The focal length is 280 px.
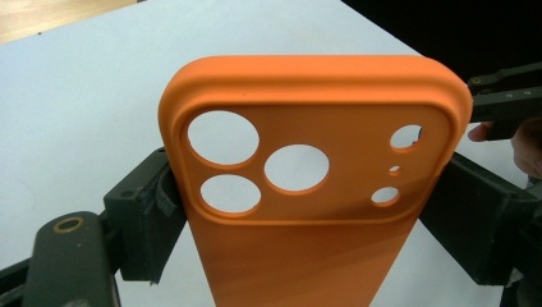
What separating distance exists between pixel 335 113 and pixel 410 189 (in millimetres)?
33

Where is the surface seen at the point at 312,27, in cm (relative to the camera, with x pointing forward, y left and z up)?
(40.4, -6.3, 18.4)

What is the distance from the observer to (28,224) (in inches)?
7.55

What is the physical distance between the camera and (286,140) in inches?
2.54

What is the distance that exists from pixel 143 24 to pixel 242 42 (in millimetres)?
117

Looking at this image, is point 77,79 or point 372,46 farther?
point 372,46

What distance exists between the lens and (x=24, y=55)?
26.4 centimetres

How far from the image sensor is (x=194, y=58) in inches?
12.42

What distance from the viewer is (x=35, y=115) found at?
235 millimetres

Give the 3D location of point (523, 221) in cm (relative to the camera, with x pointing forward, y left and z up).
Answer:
(6.0, -5.6, -1.5)

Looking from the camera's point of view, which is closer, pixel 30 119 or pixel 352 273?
pixel 352 273

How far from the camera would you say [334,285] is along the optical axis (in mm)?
105

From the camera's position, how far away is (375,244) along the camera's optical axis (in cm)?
9.0

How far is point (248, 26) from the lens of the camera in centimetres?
37.0

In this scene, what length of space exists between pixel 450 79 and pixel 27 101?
0.310m

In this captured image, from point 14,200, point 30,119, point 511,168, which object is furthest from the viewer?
point 511,168

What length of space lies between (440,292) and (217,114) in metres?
0.259

